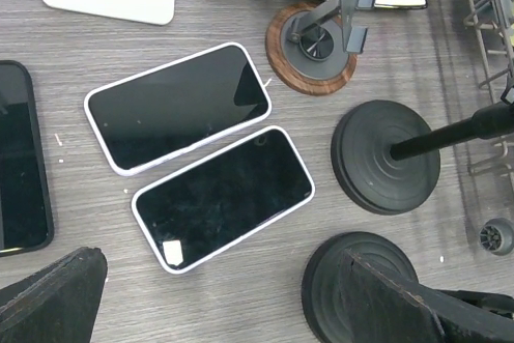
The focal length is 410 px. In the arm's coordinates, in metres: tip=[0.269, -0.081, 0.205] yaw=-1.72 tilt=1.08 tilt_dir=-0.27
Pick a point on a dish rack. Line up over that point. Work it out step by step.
Dish rack: at (488, 18)
Spot straight below the gripper: (171, 272)
Error right in the image ≈ 0.284 m
Error up in the image ≈ 0.237 m
Image right, in the arm's axes = (cos(yaw), sin(yaw)) = (cos(-1.72), sin(-1.72)) = (-0.149, -0.989)
Image up, in the arm's axes = (-sin(yaw), cos(yaw)) = (0.989, -0.149)
Move = error right × image right + error up × image up = 0.284 × (-0.149, -0.989) + 0.237 × (0.989, -0.149) = (0.192, -0.316) m
Goal = tip + move = (0.269, -0.081) + (0.192, -0.316) = (0.461, -0.397) m
Distance to move = √(0.192² + (-0.316)²) = 0.370 m
Lined up already (within 0.02 m)? 0.370 ≥ 0.02, so no
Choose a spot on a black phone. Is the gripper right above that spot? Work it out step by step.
Black phone: at (202, 209)
Spot straight below the gripper: (171, 272)
Error right in the image ≈ 0.024 m
Error up in the image ≈ 0.051 m
Image right, in the arm's axes = (cos(yaw), sin(yaw)) = (cos(-1.72), sin(-1.72)) = (-0.149, -0.989)
Image up, in the arm's axes = (-sin(yaw), cos(yaw)) = (0.989, -0.149)
Move = error right × image right + error up × image up = 0.024 × (-0.149, -0.989) + 0.051 × (0.989, -0.149) = (0.047, -0.031) m
Goal = tip + move = (0.269, -0.081) + (0.047, -0.031) = (0.316, -0.112) m
Distance to move = √(0.047² + (-0.031)²) = 0.056 m
Lined up (within 0.02 m)? 0.056 ≥ 0.02, so no
